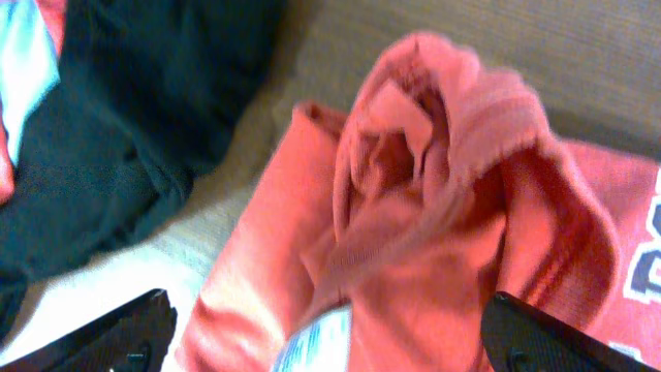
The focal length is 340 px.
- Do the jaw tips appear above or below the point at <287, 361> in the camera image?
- above
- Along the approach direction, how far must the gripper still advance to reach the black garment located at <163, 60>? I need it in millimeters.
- 127 millimeters
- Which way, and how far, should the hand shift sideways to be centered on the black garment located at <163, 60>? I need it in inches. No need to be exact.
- left: 4 inches
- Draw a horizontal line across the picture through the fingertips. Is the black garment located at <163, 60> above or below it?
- above
